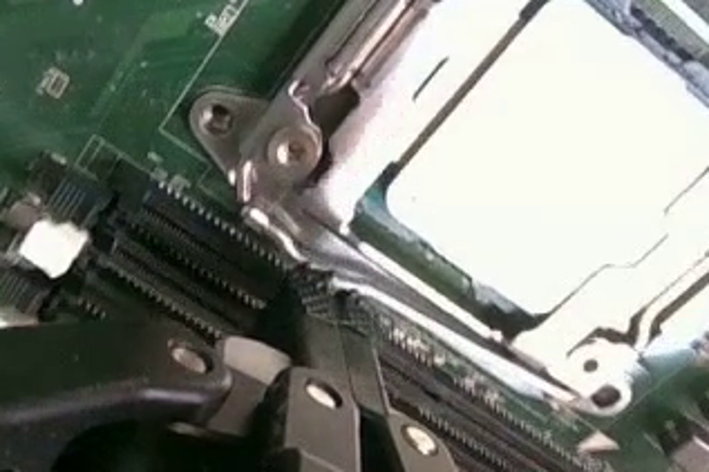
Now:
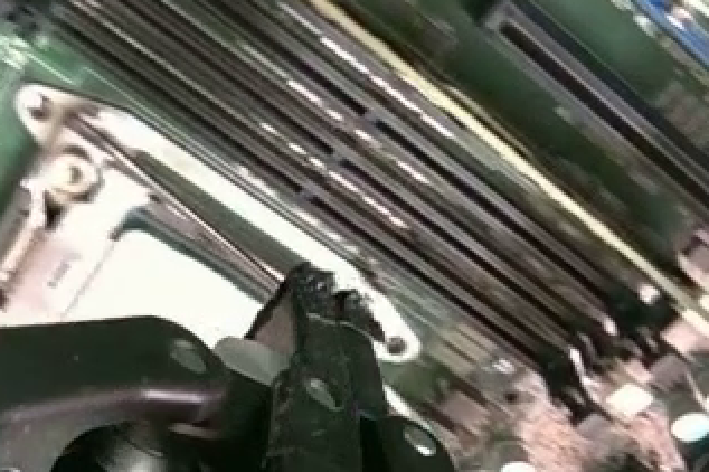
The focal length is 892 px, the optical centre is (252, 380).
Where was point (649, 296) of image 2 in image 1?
out of view
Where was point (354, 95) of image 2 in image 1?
out of view
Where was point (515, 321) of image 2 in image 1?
out of view
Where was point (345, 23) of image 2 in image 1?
out of view
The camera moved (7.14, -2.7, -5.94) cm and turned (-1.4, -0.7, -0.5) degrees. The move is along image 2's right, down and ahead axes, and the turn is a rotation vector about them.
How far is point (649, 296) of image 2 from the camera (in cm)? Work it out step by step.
In image 1: out of view, so can't triangulate
Estimated depth ~ 19.0 cm
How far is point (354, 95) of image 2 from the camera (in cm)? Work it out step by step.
In image 1: out of view, so can't triangulate
Estimated depth ~ 17.0 cm
